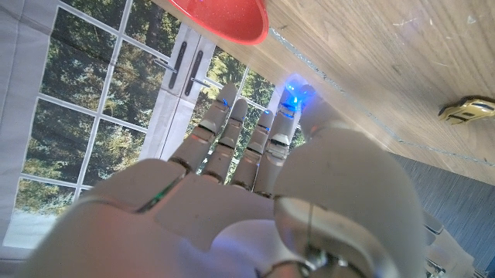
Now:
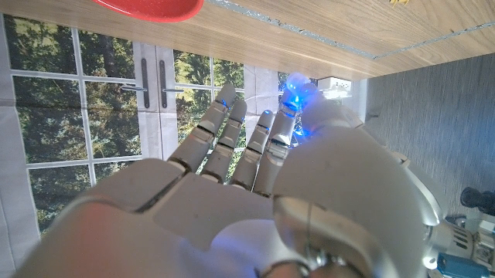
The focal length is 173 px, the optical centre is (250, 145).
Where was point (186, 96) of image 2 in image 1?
[210, 93]
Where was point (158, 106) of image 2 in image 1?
[181, 92]
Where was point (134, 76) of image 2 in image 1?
[169, 55]
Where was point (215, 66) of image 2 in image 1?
[248, 76]
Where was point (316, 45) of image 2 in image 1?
[350, 107]
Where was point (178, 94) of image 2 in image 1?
[203, 88]
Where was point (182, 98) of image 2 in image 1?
[205, 93]
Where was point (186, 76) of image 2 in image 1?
[218, 75]
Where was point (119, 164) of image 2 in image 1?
[123, 128]
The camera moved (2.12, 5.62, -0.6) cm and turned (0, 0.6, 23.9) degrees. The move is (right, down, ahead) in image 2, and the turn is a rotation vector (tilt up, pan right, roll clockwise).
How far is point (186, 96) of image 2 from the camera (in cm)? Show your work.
In image 1: (210, 93)
Lens distortion: small
Without the rotation = (210, 93) rotated by (0, -0.6, -23.9) degrees = (190, 114)
Disparity in y = 114 − 96 = 18 px
Pixels from centre = 114 − 145 = -31 px
Depth = (focal length × move down − pixels from centre × move ahead) ÷ disparity = (173 × 5.62 − (-31) × (-0.6)) ÷ 18 = (972.26 − 18.6) ÷ 18 = 953.66 ÷ 18 = 53.0 cm
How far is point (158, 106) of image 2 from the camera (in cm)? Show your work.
In image 1: (181, 92)
Lens distortion: small
Without the rotation = (181, 92) rotated by (0, -0.6, -23.9) degrees = (163, 125)
Disparity in y = 125 − 106 = 19 px
Pixels from centre = 125 − 145 = -20 px
Depth = (focal length × move down − pixels from centre × move ahead) ÷ disparity = (173 × 5.62 − (-20) × (-0.6)) ÷ 19 = (972.26 − 12) ÷ 19 = 960.26 ÷ 19 = 50.5 cm
